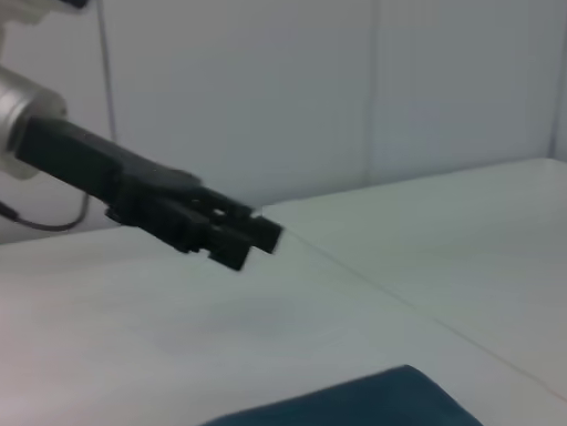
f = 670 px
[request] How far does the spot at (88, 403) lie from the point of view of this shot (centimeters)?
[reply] 50.6
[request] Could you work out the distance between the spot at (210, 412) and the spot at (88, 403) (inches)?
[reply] 3.7
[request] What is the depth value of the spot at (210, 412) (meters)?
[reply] 0.493
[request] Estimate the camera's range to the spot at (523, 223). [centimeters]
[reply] 88.8
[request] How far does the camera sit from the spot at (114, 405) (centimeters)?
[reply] 50.3
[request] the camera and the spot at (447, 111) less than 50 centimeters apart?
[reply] nope
